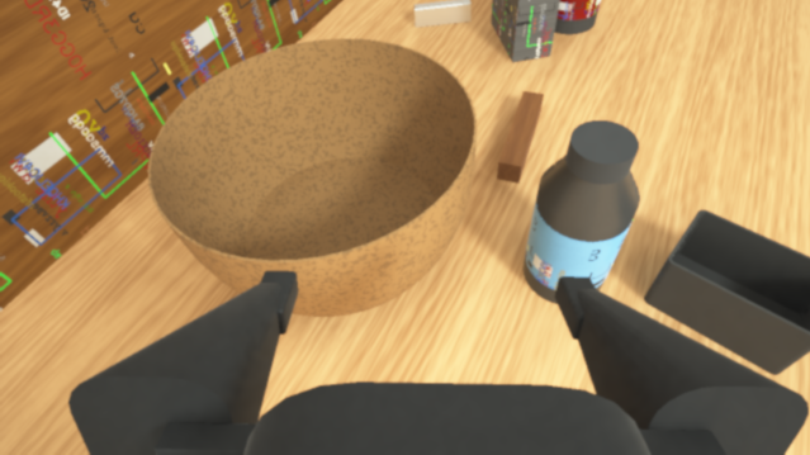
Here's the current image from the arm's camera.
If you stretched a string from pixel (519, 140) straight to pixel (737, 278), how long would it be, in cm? 16.5
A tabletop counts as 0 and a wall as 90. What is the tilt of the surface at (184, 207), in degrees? 83
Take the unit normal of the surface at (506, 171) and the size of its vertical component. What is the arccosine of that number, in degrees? 90
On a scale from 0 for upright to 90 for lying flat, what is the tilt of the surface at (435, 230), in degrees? 2
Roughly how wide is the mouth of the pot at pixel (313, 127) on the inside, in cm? 18.0
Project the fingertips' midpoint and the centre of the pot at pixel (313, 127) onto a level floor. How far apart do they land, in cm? 15.7
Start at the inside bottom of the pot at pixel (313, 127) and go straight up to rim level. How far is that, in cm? 9.0
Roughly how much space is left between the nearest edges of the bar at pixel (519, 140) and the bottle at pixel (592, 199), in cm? 5.5
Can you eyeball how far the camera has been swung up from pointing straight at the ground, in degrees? 38
